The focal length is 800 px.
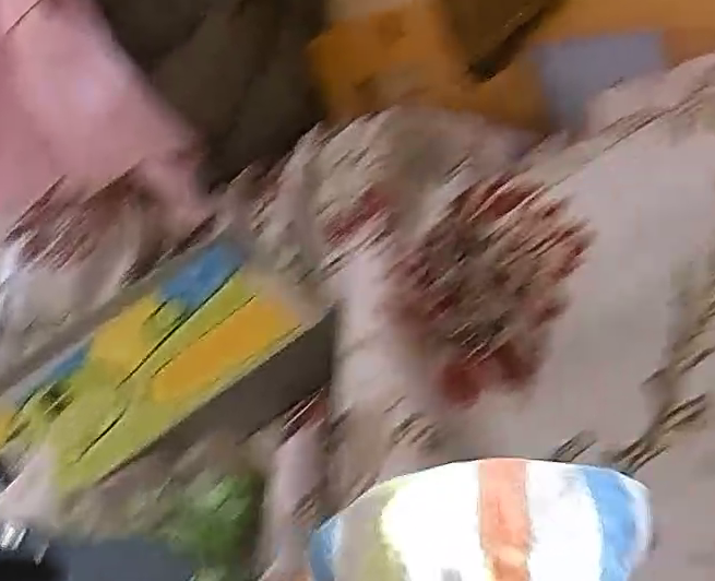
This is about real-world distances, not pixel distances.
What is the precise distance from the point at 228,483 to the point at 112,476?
2.90 inches

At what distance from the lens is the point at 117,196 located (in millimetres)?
834

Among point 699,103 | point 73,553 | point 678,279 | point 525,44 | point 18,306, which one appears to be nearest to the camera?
point 73,553

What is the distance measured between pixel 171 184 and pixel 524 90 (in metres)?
0.408

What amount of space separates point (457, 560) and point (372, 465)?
0.612 ft

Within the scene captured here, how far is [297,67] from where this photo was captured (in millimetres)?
814

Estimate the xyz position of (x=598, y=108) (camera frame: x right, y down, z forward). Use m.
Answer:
(0.135, -0.109, 0.448)

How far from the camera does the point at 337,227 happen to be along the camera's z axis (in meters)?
0.527

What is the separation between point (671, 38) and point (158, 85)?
0.589 meters

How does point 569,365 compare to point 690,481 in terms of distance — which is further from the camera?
point 569,365

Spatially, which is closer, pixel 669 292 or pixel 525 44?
pixel 669 292

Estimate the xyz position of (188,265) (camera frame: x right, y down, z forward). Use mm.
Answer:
(-141, -24, 670)

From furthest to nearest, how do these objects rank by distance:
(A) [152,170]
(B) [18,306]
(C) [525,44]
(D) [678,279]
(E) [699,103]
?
(A) [152,170] → (B) [18,306] → (C) [525,44] → (E) [699,103] → (D) [678,279]

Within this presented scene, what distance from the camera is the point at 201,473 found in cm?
35.3

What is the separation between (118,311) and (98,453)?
17.3 cm

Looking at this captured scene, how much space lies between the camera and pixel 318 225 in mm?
558

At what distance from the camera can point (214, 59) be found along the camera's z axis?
81.8 centimetres

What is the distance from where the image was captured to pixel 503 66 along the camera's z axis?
0.556 m

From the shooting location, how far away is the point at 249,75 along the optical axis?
2.693 feet

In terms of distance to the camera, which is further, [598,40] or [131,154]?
[131,154]

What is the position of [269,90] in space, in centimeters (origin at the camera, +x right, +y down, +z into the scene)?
(-9.4, -21.1, 82.6)

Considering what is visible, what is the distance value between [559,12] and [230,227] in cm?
36.8

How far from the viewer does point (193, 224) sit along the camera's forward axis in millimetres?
808
